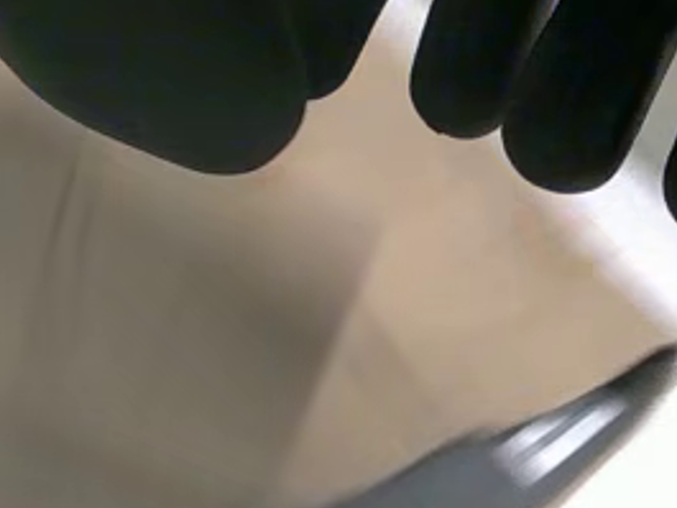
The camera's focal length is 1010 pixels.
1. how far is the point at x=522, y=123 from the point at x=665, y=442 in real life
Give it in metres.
approx. 0.30 m
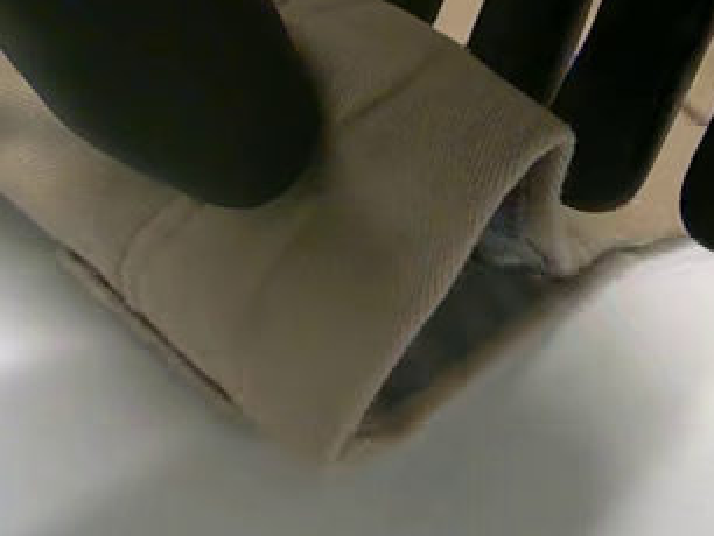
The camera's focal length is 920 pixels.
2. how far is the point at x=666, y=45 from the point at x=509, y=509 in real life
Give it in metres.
approx. 0.08 m
